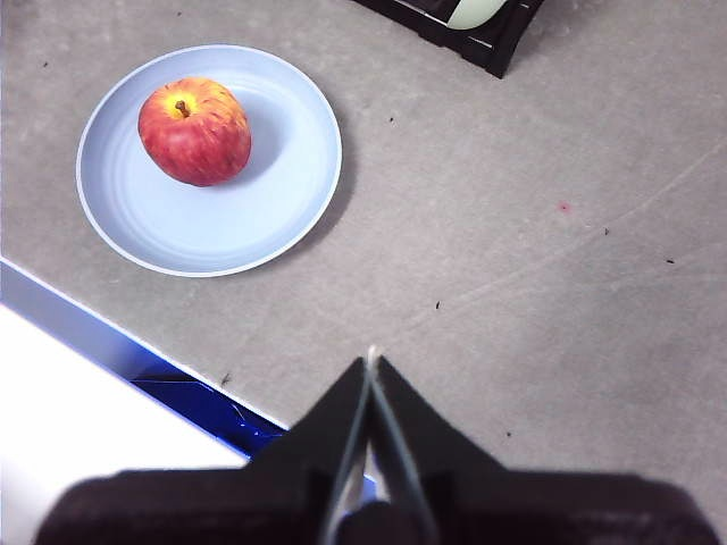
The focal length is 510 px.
Which half of the photo would you search to find the blue plate located at (x=175, y=227), right or left? -> left
Photographed from the same distance, which would take up more pixels in the image, the apple or the blue plate located at (x=175, y=227)? -> the blue plate
Would it be wrong to call the apple the larger one compared with the blue plate located at (x=175, y=227)? -> yes
